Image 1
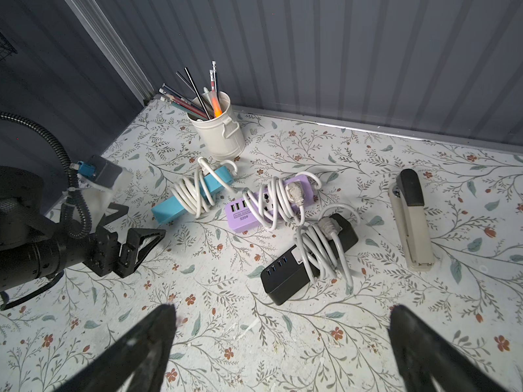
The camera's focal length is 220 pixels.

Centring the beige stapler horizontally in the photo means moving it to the left.
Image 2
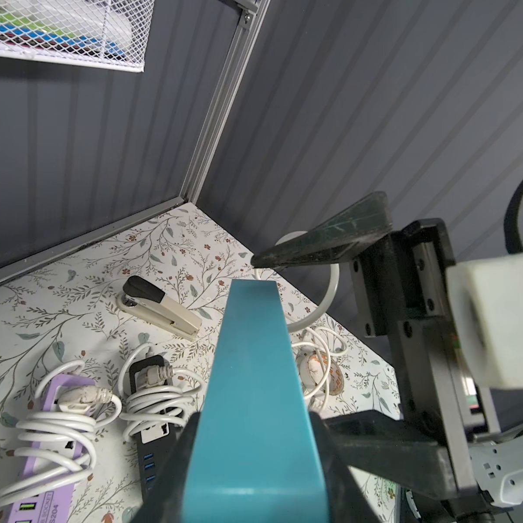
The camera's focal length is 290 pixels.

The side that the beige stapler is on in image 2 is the left.
